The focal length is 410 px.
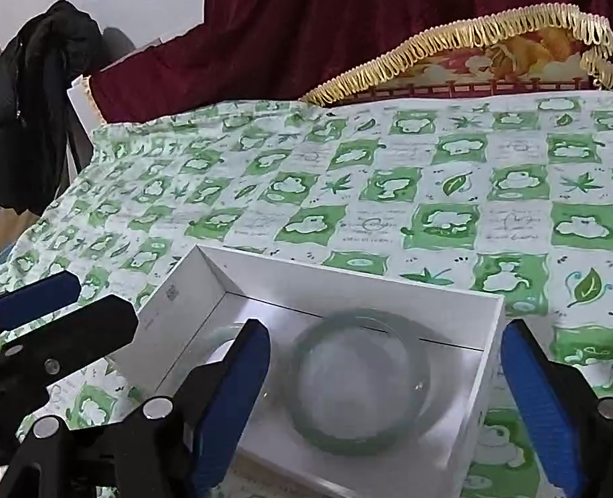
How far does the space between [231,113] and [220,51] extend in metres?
0.079

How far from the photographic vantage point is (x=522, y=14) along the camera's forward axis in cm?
29.5

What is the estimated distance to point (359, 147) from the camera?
1.178 feet

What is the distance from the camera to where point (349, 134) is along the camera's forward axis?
38.3cm

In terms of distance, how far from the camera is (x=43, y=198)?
989 millimetres

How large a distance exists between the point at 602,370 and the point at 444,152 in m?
0.219

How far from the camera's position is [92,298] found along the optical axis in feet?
1.067

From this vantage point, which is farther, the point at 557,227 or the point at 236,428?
the point at 557,227

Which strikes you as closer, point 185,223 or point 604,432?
point 604,432

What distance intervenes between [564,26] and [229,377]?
39.9cm

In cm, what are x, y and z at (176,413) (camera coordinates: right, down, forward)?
(-2.8, 3.3, 7.7)

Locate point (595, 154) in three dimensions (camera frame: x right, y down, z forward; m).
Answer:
(0.216, -0.071, 0.248)

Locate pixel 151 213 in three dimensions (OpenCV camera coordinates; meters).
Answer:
(-0.161, -0.034, 0.403)

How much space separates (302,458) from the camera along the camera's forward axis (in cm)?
17.6

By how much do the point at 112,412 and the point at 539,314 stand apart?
0.256 metres

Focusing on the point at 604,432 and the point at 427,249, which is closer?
the point at 604,432

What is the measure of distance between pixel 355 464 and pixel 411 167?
22.8 cm

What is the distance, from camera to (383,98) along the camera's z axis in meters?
0.427

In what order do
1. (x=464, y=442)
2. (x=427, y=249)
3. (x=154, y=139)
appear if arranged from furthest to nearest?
(x=154, y=139) > (x=427, y=249) > (x=464, y=442)

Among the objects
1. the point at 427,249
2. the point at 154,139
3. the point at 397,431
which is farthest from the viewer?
the point at 154,139

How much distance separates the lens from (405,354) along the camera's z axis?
190 millimetres

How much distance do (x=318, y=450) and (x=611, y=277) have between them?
0.577ft

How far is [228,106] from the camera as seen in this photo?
475 millimetres
